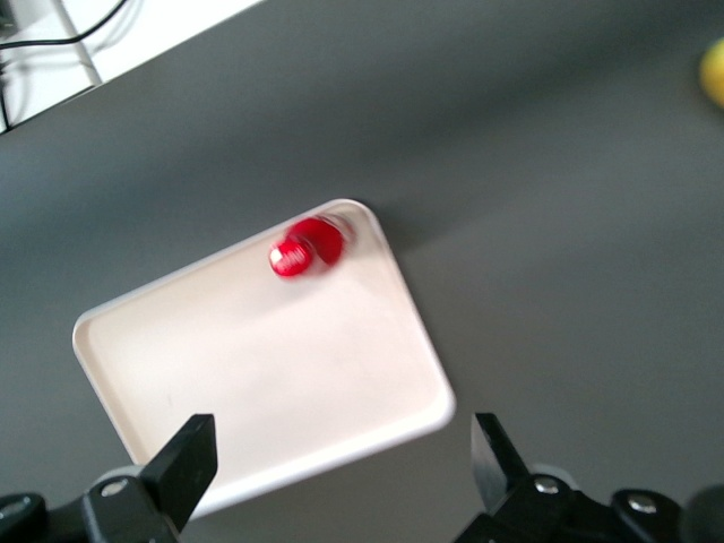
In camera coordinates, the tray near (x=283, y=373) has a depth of 49.4 centimeters.
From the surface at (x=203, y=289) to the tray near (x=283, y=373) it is 13.2 centimeters.
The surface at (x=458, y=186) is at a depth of 45.5 centimeters.
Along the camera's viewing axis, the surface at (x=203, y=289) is 48.9 centimeters out.
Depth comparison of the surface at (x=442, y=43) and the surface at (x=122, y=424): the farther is the surface at (x=122, y=424).
